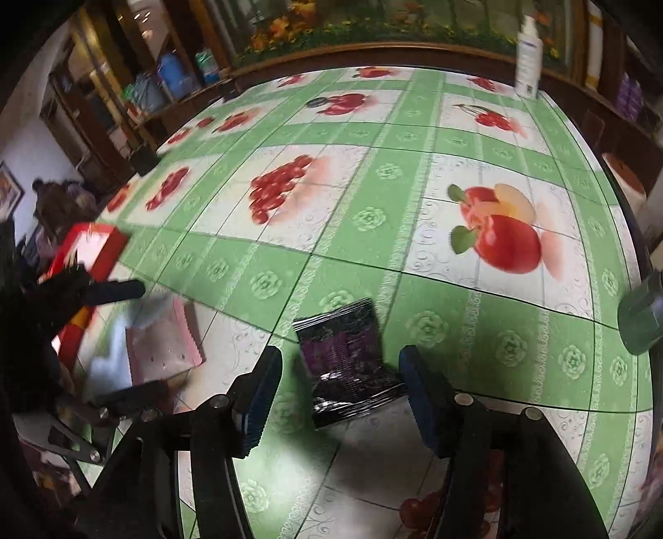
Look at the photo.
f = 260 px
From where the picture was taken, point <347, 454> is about 11 centimeters away.
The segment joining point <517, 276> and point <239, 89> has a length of 71 centimeters.
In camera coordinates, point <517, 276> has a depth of 13 centimeters.
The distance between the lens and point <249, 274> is 17 centimeters.
